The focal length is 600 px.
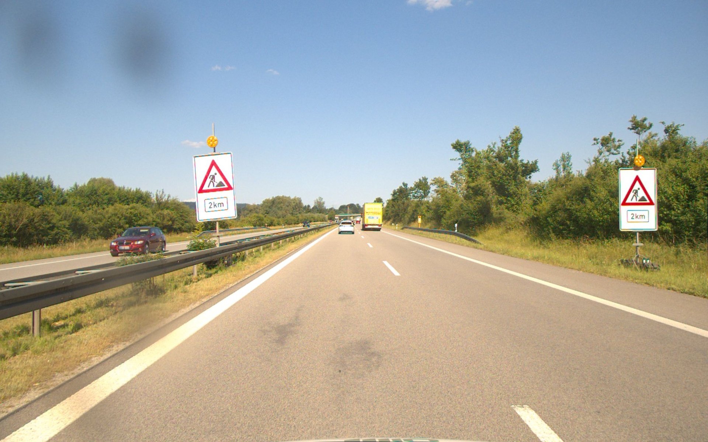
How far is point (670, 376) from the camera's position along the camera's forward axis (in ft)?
19.3

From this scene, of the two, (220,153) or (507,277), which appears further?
(220,153)

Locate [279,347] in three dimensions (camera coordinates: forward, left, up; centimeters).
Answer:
(711, 96, -148)

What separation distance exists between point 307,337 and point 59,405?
3.44 meters

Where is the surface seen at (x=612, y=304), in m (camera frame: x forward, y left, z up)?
(11.12, -4.72, -1.54)

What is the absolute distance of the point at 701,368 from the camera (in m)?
6.22

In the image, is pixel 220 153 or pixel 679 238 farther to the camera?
pixel 679 238

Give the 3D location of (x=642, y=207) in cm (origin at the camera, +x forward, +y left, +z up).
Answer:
(1993, -947, 33)

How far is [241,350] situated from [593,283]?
419 inches

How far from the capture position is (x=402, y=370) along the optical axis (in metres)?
6.01

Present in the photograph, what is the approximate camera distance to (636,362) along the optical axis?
6.45 m

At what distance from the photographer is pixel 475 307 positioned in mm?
10409

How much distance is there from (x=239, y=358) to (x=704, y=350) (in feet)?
18.0

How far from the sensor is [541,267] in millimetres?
19831

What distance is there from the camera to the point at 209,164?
18.7 metres

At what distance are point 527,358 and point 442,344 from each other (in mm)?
1121

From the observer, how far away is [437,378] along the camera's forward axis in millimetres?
5689

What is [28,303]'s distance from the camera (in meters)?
6.65

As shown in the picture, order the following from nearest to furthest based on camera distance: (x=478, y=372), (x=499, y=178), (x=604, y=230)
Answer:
(x=478, y=372)
(x=604, y=230)
(x=499, y=178)

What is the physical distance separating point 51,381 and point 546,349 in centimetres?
533

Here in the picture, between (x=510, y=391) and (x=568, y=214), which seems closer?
(x=510, y=391)

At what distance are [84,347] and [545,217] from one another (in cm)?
3307

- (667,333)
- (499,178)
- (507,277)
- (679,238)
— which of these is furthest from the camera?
(499,178)
